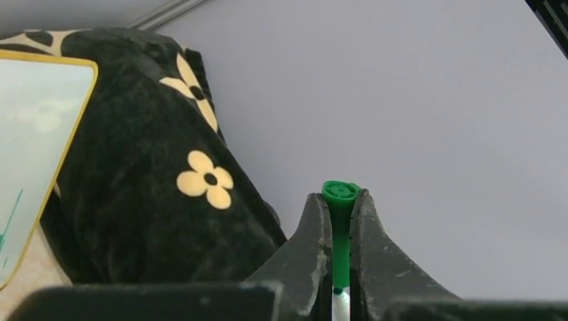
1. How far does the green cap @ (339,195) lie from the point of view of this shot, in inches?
5.5 inches
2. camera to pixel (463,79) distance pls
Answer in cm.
87.2 centimetres
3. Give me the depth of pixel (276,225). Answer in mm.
868 millimetres
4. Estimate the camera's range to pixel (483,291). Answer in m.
0.831 metres
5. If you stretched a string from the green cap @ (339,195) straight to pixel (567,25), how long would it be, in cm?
305.2 centimetres
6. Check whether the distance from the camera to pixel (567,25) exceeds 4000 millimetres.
no
